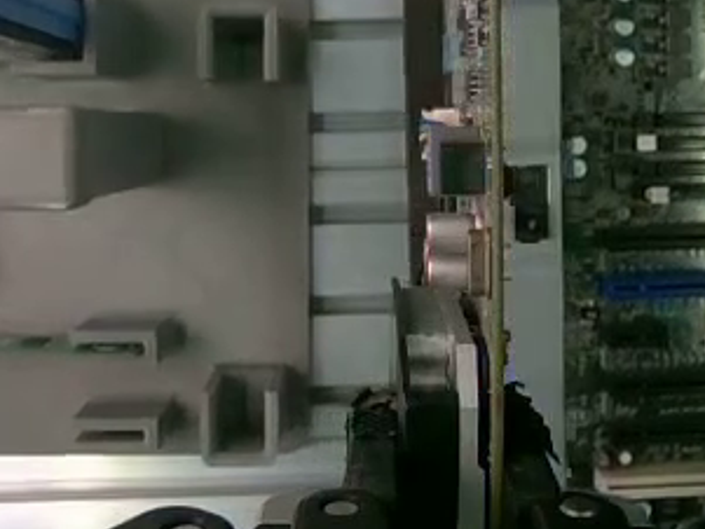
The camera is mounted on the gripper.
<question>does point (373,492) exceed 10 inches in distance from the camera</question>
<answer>No.</answer>
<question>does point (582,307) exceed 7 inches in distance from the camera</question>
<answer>Yes.</answer>
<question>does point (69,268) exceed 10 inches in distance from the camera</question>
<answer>Yes.</answer>
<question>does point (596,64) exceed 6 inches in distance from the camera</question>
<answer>Yes.</answer>
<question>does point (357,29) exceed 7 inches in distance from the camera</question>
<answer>Yes.</answer>
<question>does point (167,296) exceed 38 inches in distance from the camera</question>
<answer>No.</answer>
